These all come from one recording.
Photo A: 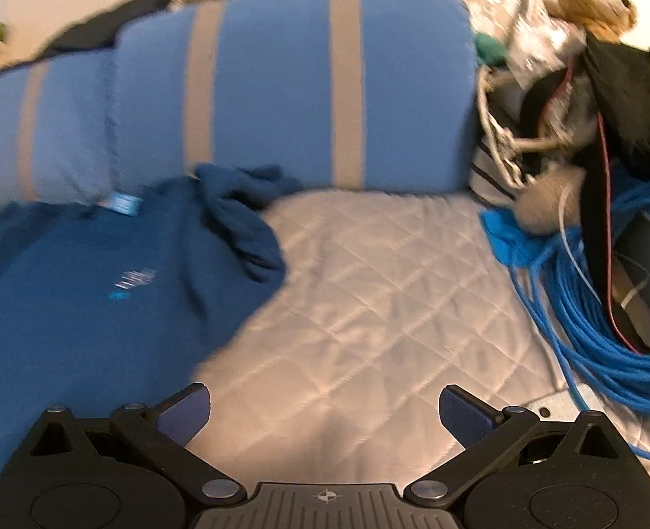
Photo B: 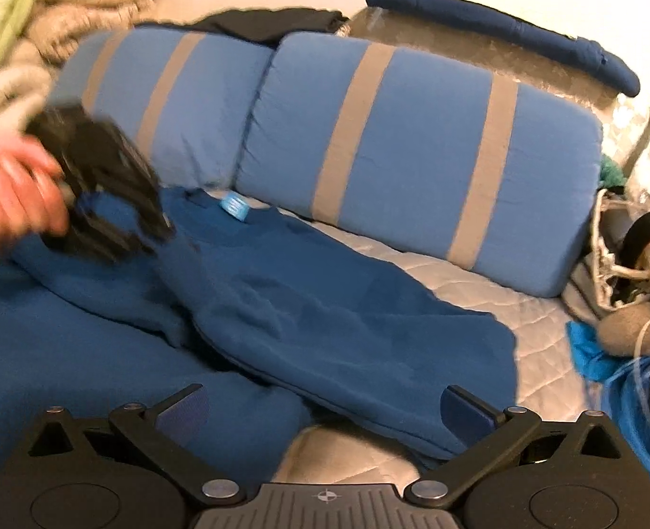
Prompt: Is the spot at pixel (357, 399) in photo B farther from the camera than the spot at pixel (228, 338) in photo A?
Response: No

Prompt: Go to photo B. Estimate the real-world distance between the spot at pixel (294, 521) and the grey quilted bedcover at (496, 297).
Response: About 18.4 in

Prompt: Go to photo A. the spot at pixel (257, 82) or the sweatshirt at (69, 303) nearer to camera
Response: The sweatshirt at (69, 303)

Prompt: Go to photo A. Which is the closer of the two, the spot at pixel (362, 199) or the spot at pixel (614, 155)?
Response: The spot at pixel (614, 155)

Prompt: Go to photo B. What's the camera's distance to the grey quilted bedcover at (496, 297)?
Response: About 17.6 in

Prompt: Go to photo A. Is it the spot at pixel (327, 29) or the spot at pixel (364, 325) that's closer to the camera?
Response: The spot at pixel (364, 325)

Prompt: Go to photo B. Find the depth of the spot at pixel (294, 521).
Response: About 1.8 in

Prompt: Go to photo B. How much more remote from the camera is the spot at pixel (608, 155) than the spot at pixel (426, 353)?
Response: About 8.8 in

